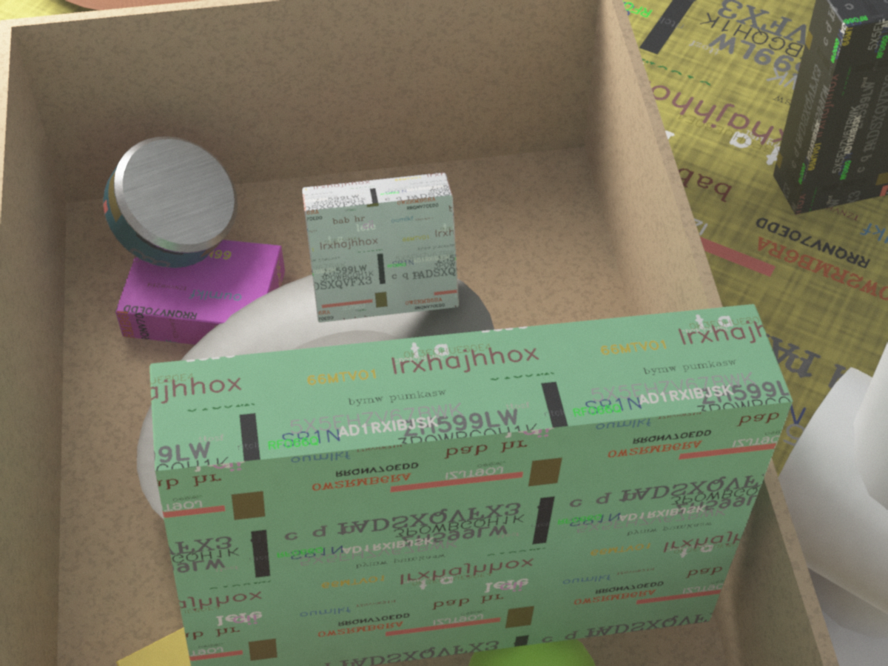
### how far away is the surface at (675,502) from the can seen at (170,202)
Report lengths in millimetres. Write numbers in words.
Four hundred thirty-five millimetres.

### Report the depth value at the can seen at (170,202). Report lengths in millimetres. Write numbers in words.
Nine hundred seventy-three millimetres.

### Please tell me the depth of the box seen at (462,486) as seen from the camera. Report lengths in millimetres. Write numbers in words.
Six hundred fifty-two millimetres.

### Give the 3D distance separating the surface at (287,171) and the box seen at (462,486). Report lengths in millimetres. Write numbers in words.
Four hundred eighty-eight millimetres.

### Tell which is farther away: the surface at (534,594) or the surface at (306,169).
The surface at (306,169).

